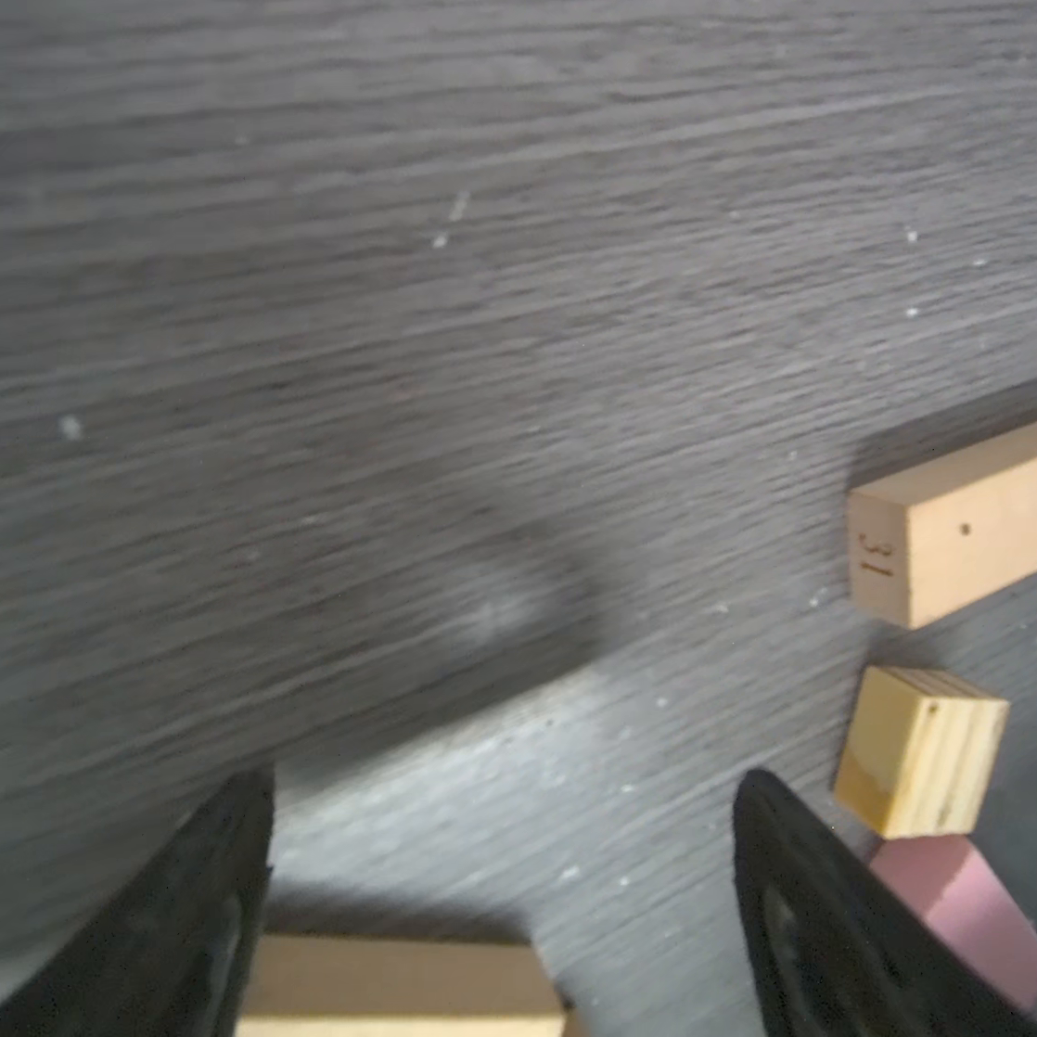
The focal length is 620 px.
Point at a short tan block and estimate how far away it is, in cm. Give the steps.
Pixel: (927, 729)
Edges: (848, 736), (990, 775)
Apparent size = √((990 − 848)² + (775 − 736)²) = 147 px
True size ≈ 3.2 cm
Depth = focal length × true size / apparent size = 620 × 3.2 / 147 = 13.5 cm
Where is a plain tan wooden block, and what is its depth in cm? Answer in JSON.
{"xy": [969, 520], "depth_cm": 12.4}
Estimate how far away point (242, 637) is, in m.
0.09
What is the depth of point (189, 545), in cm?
8.8
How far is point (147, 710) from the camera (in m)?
0.09
